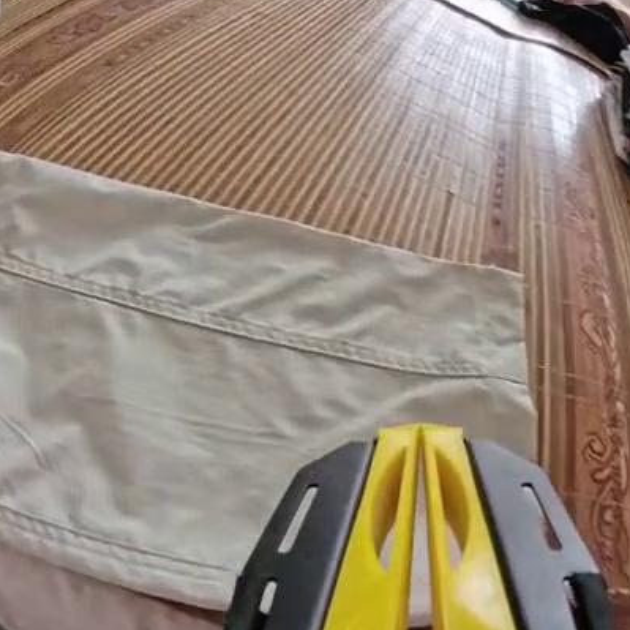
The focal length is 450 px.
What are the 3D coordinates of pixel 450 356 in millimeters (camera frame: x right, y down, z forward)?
(111, 32, 354)

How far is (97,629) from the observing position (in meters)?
0.212

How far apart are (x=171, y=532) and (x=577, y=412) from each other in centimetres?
32.6

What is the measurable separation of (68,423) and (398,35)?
80.7 cm

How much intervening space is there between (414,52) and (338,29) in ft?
0.451

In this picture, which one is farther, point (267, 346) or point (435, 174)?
point (435, 174)

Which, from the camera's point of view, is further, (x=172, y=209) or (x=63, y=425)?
(x=172, y=209)

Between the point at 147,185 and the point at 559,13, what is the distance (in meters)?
1.362

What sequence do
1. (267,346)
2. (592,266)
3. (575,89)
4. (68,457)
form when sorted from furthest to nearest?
(575,89) → (592,266) → (267,346) → (68,457)

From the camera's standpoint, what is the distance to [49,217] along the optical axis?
35.4 centimetres

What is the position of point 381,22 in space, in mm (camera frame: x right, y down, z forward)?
(96, -555, 757)

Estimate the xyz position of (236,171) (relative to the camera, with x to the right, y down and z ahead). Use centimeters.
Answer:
(-8.1, -14.2, 44.0)

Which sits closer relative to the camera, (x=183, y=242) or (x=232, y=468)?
(x=232, y=468)

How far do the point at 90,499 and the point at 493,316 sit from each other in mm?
350

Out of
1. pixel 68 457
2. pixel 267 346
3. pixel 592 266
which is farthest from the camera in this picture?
pixel 592 266

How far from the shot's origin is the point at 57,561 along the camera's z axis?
0.221m

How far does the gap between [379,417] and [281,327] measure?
100 mm

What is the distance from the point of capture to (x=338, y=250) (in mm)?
405

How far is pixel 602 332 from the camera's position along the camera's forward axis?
39.0 cm

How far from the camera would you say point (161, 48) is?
541mm

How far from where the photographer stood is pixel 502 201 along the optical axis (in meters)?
0.512

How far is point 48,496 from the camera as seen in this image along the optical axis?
0.241 meters

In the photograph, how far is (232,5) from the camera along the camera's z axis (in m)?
0.659
